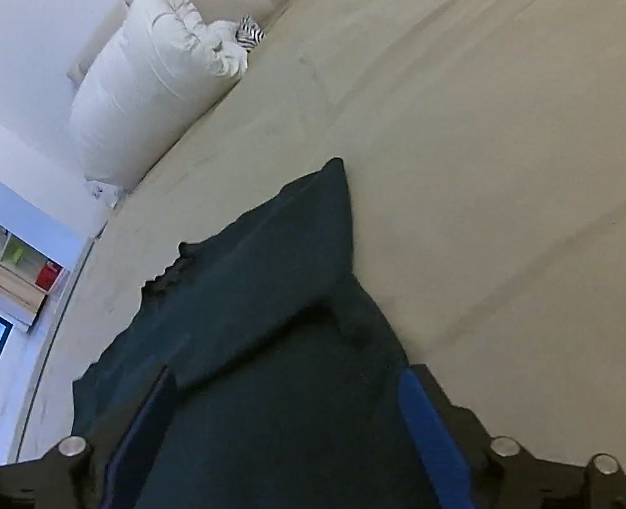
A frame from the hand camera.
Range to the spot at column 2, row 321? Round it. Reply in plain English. 2.05m.
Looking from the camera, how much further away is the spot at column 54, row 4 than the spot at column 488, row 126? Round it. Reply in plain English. Close to 1.19m.
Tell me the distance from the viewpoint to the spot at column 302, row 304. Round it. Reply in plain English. Roughly 0.25m from the viewpoint.
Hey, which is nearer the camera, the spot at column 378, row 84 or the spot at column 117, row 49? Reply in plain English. The spot at column 378, row 84 is closer.
